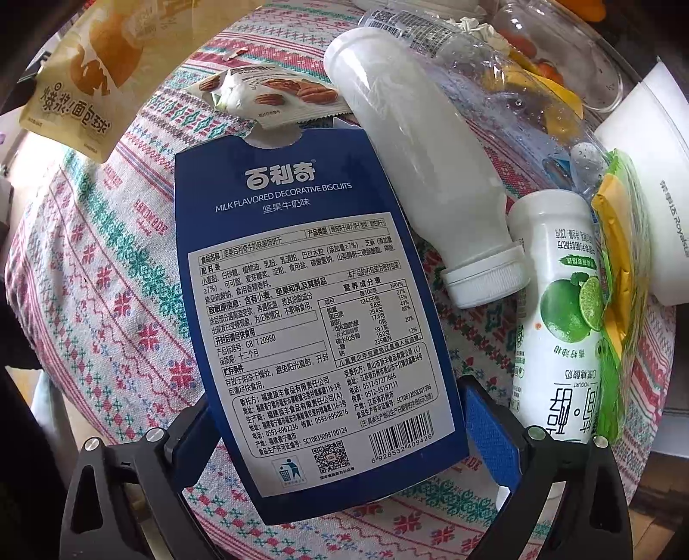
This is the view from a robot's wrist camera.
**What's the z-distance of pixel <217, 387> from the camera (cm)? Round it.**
about 7 centimeters

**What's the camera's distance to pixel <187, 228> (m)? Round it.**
about 0.07 meters

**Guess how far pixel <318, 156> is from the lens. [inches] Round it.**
about 3 inches

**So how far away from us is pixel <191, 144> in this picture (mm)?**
about 109 millimeters

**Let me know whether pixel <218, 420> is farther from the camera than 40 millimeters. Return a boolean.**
true

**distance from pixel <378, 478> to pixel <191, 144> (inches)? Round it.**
about 7 inches

